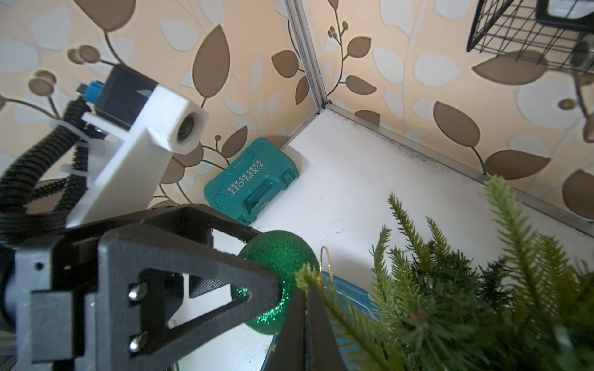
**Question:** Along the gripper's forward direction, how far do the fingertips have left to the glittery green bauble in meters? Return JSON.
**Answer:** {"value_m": 0.030}

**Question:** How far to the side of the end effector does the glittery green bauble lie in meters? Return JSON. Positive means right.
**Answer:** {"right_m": -0.014}

